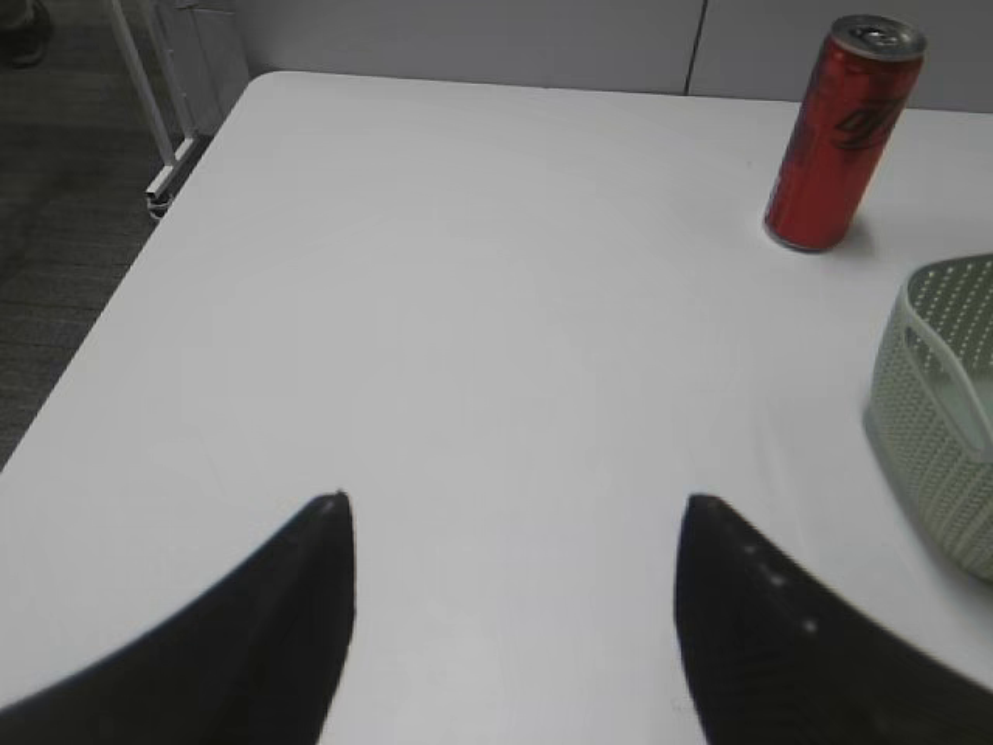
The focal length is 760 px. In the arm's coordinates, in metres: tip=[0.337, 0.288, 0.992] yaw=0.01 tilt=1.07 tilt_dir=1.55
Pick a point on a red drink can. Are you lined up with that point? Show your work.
Red drink can: pixel (866, 69)
Going straight down, the gripper lands: below the picture
Gap right in the picture ≈ 0.206 m
Gap up in the picture ≈ 0.353 m
Picture right, in the arm's axes = (cos(yaw), sin(yaw)) = (cos(0.01), sin(0.01)) = (1.000, 0.010)
Picture up, in the arm's axes = (-sin(yaw), cos(yaw)) = (-0.010, 1.000)
Move = gap right × picture right + gap up × picture up = 0.206 × (1.000, 0.010) + 0.353 × (-0.010, 1.000) = (0.202, 0.355) m
Goal = tip + move = (0.337, 0.288) + (0.202, 0.355) = (0.539, 0.643) m
Distance to move = √(0.202² + 0.355²) = 0.408 m
Lined up (within 0.02 m)? 0.408 ≥ 0.02, so no
